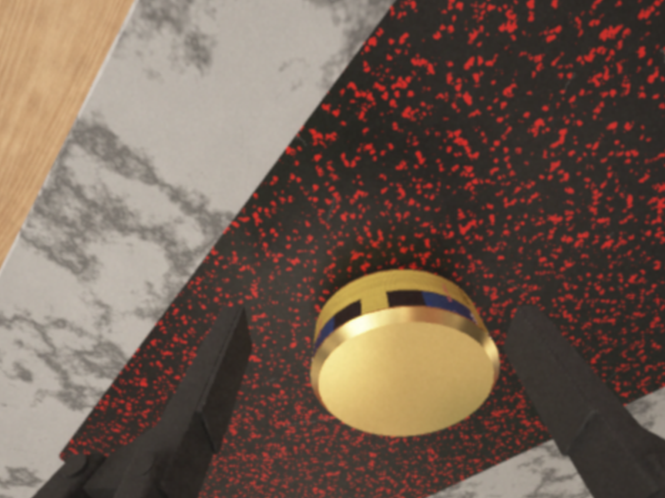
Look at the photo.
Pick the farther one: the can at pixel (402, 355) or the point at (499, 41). the can at pixel (402, 355)
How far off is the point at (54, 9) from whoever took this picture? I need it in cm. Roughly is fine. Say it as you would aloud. seventy-five centimetres
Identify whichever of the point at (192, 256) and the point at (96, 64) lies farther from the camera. the point at (96, 64)
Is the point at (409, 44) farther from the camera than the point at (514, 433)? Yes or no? no
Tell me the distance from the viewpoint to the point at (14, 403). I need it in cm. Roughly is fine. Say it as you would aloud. twenty-two centimetres
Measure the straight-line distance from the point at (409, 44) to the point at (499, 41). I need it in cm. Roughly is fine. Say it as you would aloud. three centimetres
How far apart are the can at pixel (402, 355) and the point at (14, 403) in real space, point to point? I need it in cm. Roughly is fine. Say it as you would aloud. twenty-six centimetres
